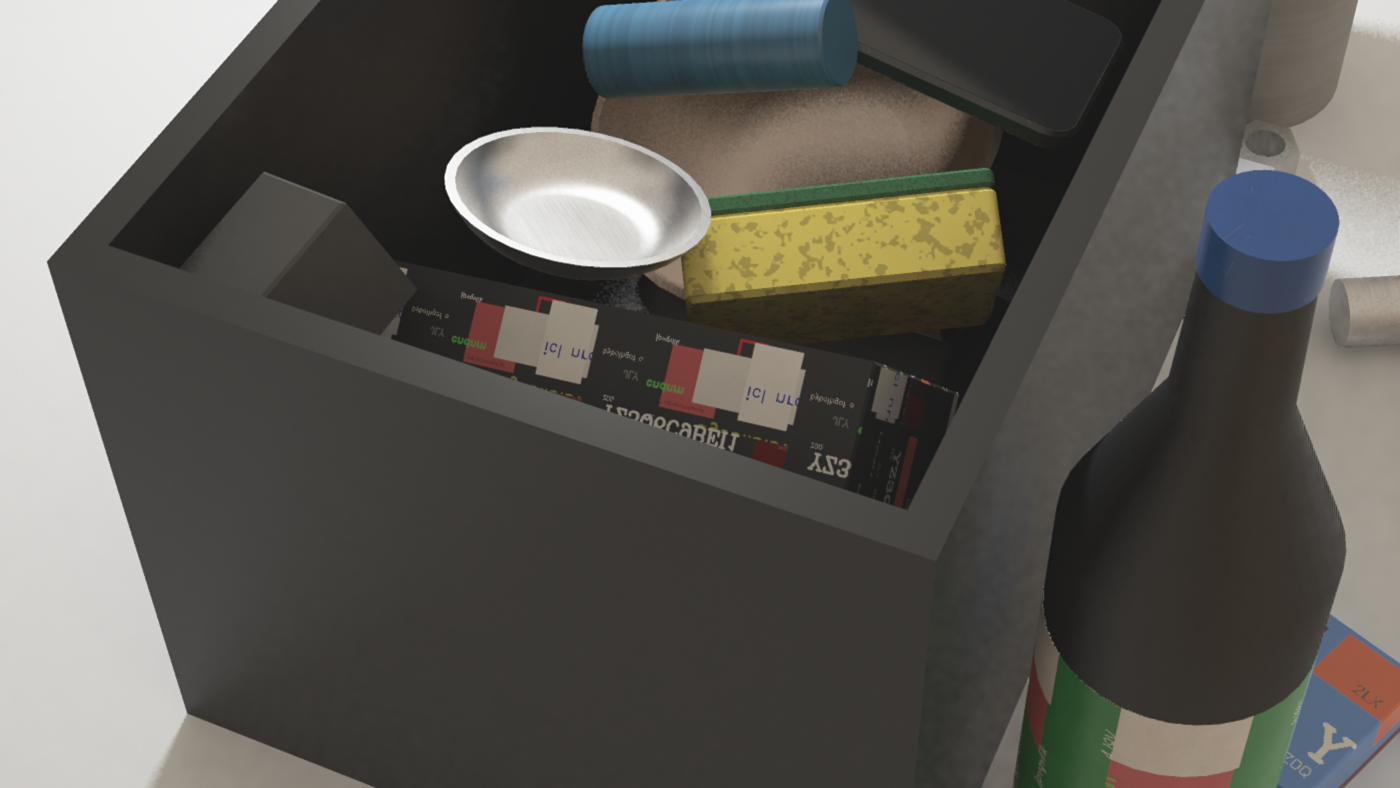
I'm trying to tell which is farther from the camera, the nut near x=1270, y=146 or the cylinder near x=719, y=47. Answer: the nut
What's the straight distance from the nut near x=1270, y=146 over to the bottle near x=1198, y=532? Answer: 17.3 in
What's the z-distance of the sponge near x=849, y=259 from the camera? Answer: 29.4 in
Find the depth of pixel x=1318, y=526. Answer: 23.6 in
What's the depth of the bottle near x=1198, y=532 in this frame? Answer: 23.2 in
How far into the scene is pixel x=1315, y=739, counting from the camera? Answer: 30.3 in
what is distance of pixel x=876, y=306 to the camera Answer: 30.4 in
